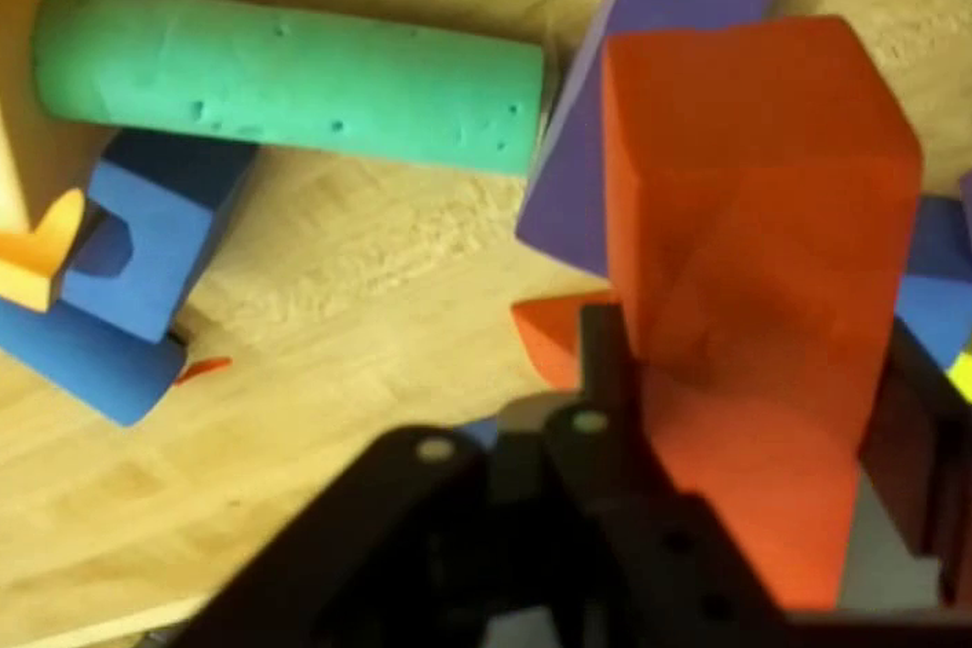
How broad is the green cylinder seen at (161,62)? To fit around the green cylinder seen at (161,62), the fingers should spread 3.5 centimeters.
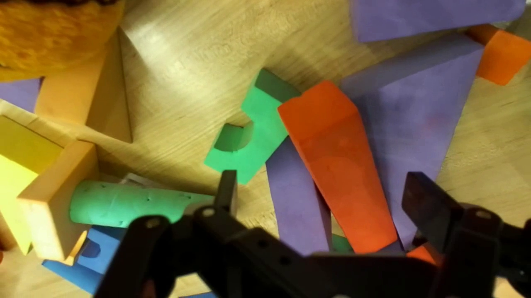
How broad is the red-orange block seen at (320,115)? To fit around the red-orange block seen at (320,115), the fingers should spread 3.6 centimeters.
